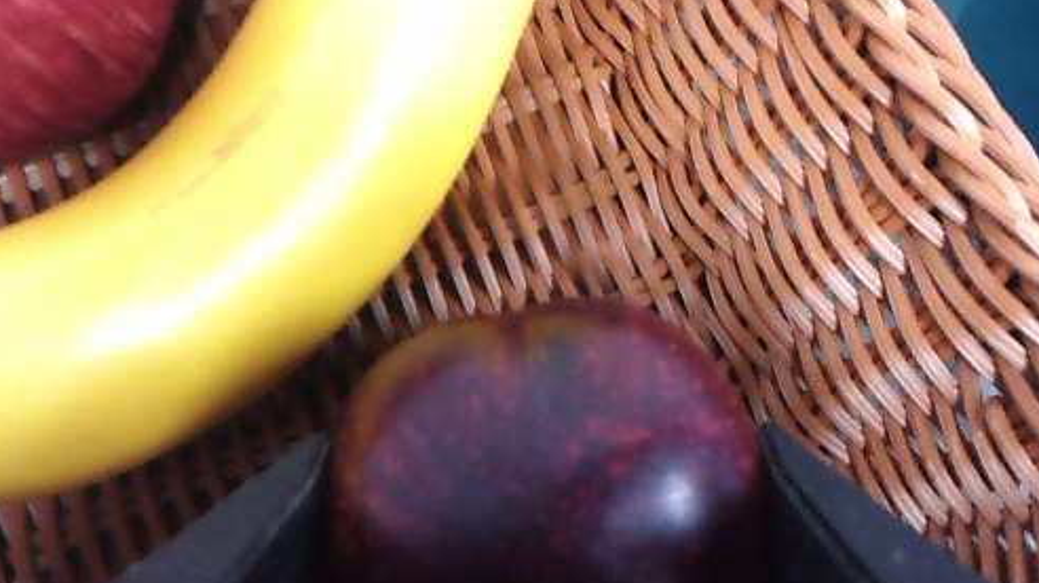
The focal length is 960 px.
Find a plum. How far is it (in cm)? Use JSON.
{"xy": [548, 522], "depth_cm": 9.4}
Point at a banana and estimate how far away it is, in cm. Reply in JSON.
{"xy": [239, 163], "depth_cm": 13.5}
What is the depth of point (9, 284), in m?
0.126
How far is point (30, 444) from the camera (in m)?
0.126
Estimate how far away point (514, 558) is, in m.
0.094
